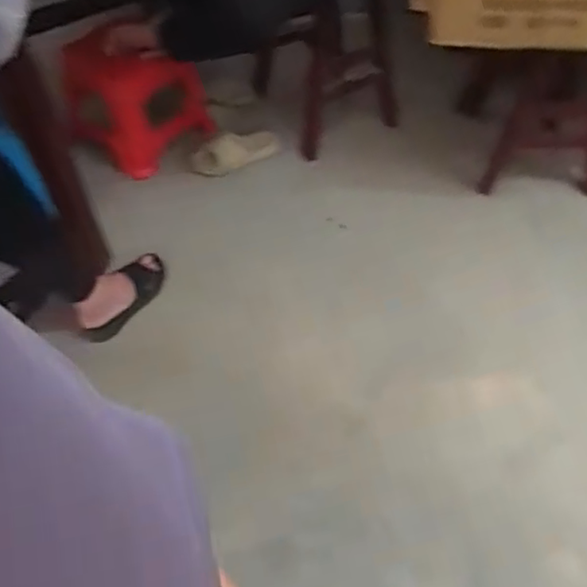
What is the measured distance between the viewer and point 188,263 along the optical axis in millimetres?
1476

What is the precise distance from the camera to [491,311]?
1.463 meters

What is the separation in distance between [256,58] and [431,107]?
1.959ft

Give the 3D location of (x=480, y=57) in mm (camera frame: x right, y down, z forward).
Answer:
(532, -671, 1735)

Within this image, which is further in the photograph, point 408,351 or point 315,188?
point 315,188

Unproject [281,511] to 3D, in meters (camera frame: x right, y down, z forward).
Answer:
(-0.020, 0.411, 1.219)

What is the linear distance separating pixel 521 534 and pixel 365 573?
0.281 m

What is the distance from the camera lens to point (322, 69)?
1.554m

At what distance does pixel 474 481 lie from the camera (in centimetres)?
117.3

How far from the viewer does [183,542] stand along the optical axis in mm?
225

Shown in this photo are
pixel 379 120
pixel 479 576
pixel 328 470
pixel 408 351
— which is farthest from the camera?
pixel 379 120

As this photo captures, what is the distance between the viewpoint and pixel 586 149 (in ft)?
5.299

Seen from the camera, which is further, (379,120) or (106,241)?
(379,120)

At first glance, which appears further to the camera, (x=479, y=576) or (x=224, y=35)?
(x=224, y=35)

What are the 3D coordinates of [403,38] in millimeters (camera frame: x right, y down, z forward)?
(308, -713, 1715)

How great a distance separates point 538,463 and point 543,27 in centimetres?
79.2

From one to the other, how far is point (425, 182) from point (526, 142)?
0.955 ft

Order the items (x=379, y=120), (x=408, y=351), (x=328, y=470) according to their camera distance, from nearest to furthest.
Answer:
1. (x=328, y=470)
2. (x=408, y=351)
3. (x=379, y=120)

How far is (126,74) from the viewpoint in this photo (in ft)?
5.067

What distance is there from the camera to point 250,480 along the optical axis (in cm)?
125.9

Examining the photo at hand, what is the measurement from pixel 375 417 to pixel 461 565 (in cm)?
32.3

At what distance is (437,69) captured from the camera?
1.809 meters

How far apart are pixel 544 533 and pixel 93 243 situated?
41.30 inches
